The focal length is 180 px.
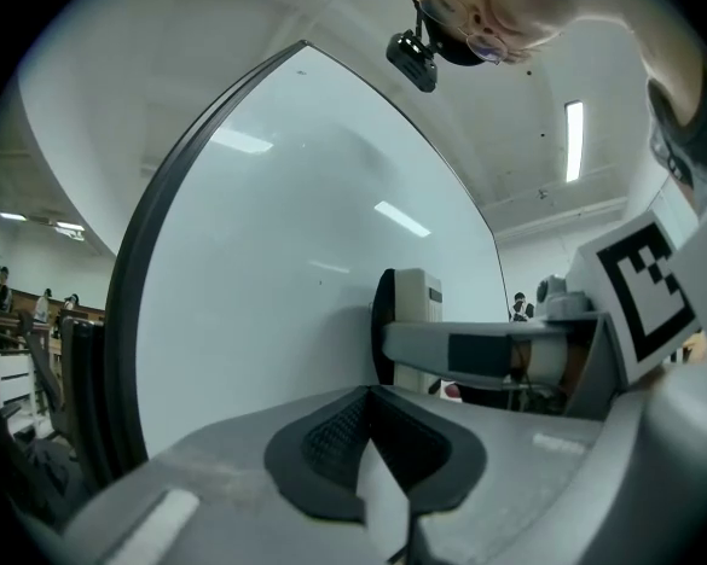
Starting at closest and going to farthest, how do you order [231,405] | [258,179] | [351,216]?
[231,405]
[258,179]
[351,216]

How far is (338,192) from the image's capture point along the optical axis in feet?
0.650

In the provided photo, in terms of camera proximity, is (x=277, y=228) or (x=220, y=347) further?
(x=277, y=228)

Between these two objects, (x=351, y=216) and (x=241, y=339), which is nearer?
(x=241, y=339)

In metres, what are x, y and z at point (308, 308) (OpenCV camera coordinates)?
(-0.037, 0.021, 0.147)

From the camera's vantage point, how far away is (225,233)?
0.116 m

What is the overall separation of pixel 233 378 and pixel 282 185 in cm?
16.2

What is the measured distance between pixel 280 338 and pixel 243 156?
0.161 metres

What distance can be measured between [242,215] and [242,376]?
0.385 ft

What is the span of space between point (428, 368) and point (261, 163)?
0.709ft

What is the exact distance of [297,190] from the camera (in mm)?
163

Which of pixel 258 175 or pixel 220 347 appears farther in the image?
pixel 258 175

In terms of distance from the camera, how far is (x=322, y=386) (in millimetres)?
139

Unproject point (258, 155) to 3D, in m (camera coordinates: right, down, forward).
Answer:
(-0.089, -0.120, 0.142)

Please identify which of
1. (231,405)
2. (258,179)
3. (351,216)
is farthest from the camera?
(351,216)

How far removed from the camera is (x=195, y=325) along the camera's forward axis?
0.092 meters

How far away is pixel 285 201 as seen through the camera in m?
0.153

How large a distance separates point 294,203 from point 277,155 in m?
0.058

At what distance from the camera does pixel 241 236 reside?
0.123 m

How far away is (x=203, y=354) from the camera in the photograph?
91 millimetres

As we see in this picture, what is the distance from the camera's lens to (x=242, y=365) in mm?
106

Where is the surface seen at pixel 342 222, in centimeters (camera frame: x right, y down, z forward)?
(-1.2, -6.4, 19.0)

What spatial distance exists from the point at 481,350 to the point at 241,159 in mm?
231
